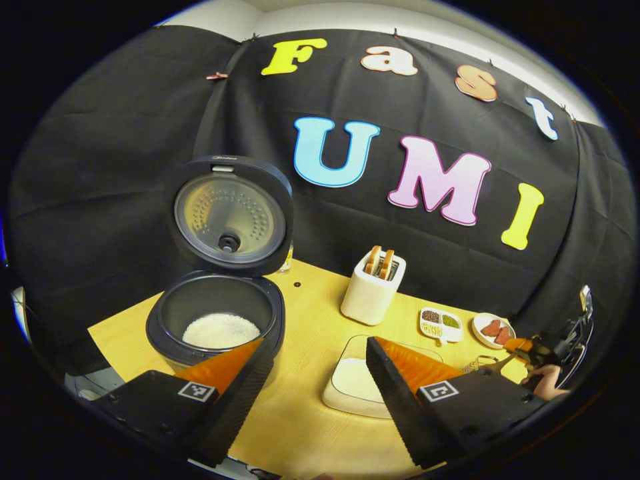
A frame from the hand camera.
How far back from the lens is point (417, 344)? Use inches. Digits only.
18.8
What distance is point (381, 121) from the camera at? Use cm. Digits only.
65.5
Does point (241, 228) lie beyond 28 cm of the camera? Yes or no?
yes
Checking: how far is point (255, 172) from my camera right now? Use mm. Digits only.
275
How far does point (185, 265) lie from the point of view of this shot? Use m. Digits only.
0.963
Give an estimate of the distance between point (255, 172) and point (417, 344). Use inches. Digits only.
23.5
